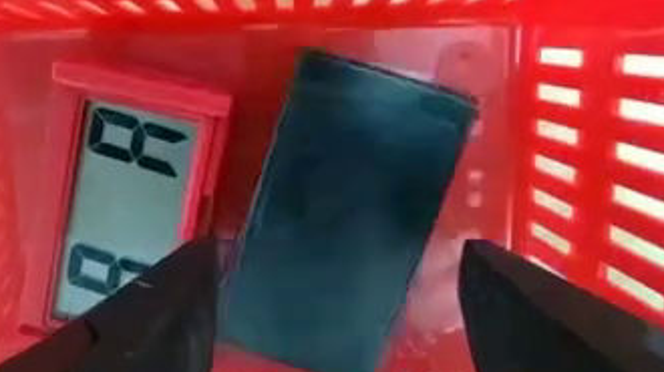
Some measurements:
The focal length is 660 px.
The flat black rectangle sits 1.8cm from the gripper's fingertips.
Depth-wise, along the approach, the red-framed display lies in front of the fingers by 2.3cm.
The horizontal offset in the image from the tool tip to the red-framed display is 4.2cm left.
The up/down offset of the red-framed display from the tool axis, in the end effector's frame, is 0.2cm up.
